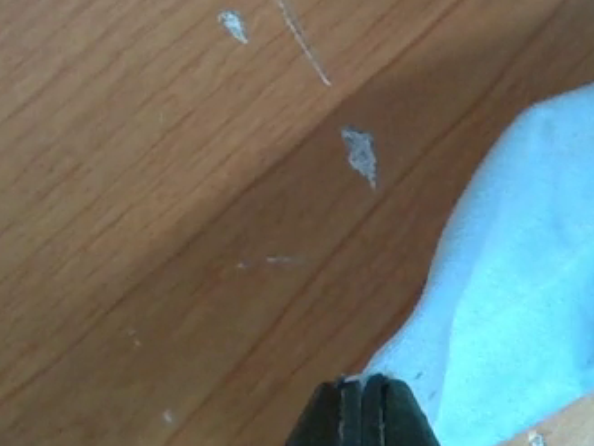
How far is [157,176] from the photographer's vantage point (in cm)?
14.5

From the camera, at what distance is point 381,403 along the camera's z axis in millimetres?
85

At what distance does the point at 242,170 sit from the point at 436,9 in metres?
0.06

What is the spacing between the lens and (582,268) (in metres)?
0.14

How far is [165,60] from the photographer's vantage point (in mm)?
147

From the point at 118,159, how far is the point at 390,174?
5.6 centimetres

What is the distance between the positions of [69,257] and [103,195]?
0.044ft

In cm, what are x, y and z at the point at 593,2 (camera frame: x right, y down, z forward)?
(7.0, -5.2, 15.8)

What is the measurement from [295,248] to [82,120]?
0.165ft

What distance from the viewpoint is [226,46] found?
14.9 cm

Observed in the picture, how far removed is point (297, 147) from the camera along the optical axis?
14.8cm

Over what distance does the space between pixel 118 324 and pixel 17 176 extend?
0.04 meters

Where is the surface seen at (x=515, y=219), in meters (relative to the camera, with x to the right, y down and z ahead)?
(0.041, -0.001, 0.131)

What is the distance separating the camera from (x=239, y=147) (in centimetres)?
14.7

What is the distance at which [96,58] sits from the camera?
0.15m

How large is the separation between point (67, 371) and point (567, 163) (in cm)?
10.2

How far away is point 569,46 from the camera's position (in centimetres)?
15.6

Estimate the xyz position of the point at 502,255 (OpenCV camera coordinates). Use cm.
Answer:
(3.9, 0.6, 13.3)
